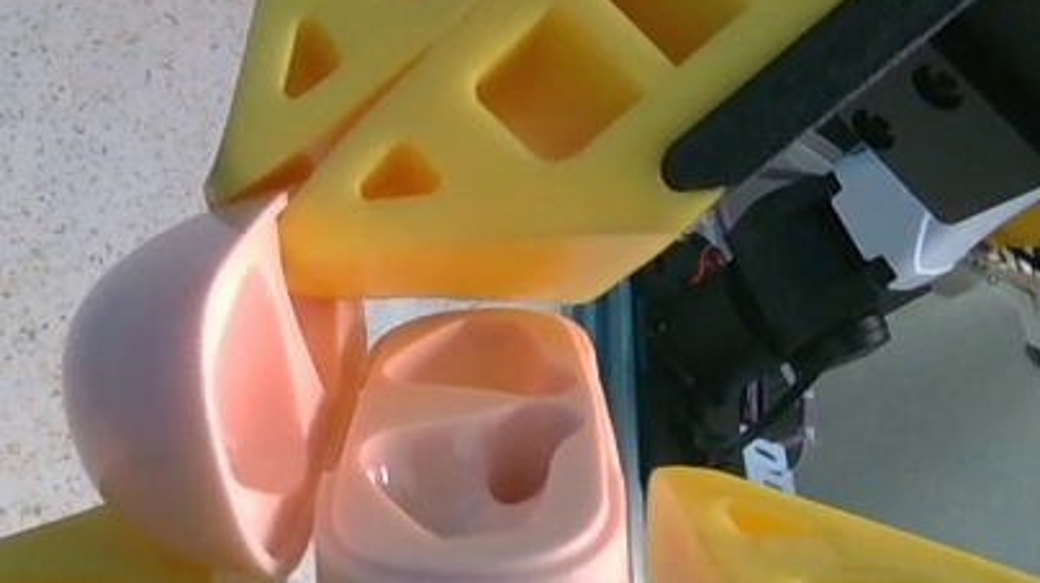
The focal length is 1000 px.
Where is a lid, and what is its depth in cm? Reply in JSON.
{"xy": [183, 396], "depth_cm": 6.1}
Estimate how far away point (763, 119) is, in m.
0.077
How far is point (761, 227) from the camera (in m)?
0.501
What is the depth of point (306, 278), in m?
0.084
